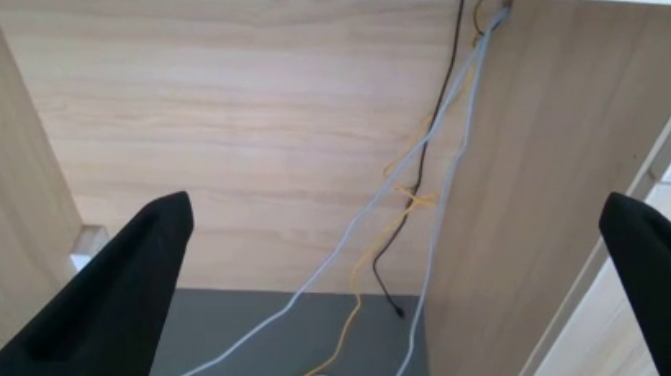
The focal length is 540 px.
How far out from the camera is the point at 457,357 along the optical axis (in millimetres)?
904

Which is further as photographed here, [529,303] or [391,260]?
[391,260]

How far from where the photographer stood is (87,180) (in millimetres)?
1062

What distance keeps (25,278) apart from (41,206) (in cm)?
12.6

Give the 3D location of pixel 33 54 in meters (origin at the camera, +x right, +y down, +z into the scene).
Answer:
(-0.459, -0.200, 0.894)

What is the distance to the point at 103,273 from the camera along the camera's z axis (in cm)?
9.8

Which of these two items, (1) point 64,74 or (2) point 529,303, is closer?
(2) point 529,303

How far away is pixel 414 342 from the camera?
3.787 feet

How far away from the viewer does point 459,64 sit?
0.850 m

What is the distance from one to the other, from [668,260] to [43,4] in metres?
0.921

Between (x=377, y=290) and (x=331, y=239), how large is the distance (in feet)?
0.601

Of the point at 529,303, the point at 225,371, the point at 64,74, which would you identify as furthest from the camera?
the point at 225,371

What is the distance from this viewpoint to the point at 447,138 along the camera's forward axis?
932 millimetres

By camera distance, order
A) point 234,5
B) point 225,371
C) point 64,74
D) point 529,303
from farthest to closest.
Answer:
point 225,371
point 64,74
point 234,5
point 529,303

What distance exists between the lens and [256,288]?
1249 mm

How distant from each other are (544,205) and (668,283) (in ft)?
1.690

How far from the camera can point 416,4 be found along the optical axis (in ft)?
2.647

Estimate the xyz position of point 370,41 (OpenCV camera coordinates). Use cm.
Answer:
(5.4, -21.4, 84.8)

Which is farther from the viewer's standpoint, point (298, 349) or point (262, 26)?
point (298, 349)

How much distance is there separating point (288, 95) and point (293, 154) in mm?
119

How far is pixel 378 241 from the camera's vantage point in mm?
1129

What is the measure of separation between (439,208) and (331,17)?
41.2 centimetres

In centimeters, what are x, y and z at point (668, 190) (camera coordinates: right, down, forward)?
(23.5, 0.2, 38.5)
